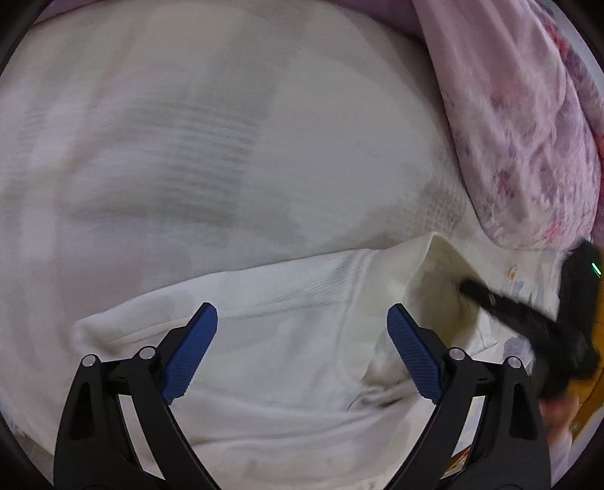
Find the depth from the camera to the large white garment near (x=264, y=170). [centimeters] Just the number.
14.8

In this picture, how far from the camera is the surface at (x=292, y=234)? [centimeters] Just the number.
15.7

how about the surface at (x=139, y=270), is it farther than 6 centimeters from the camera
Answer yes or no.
Yes

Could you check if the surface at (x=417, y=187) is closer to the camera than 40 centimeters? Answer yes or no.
Yes

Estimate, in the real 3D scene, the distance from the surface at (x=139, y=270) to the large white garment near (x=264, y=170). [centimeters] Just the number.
11.2

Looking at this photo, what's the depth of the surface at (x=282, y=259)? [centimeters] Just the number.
15.6

